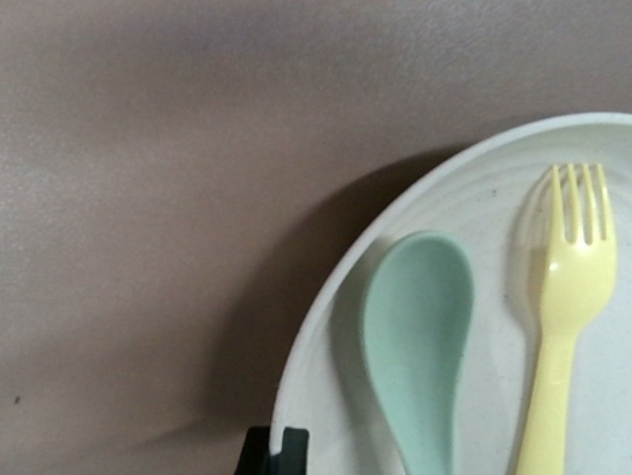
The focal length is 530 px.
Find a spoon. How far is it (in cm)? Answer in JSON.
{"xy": [418, 300], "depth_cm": 15.8}
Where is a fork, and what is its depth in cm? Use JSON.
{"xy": [581, 259], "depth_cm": 17.4}
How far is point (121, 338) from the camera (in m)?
0.15
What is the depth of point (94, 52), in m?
0.13
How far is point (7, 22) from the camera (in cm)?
12.7
